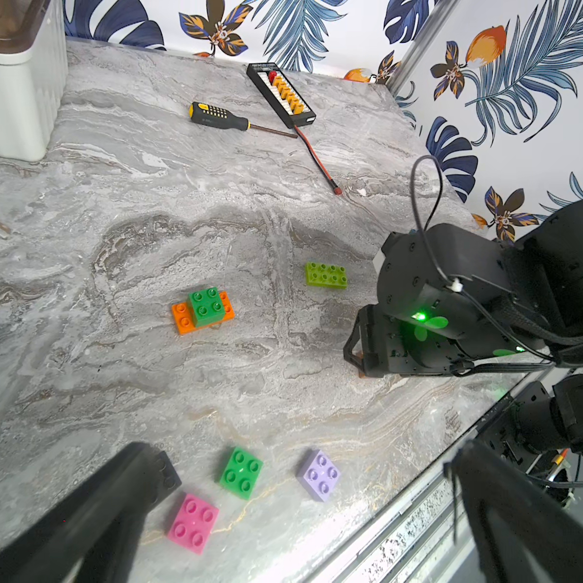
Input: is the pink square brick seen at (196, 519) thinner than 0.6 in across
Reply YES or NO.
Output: NO
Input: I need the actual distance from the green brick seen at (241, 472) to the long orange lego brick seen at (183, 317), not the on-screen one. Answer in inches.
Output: 6.3
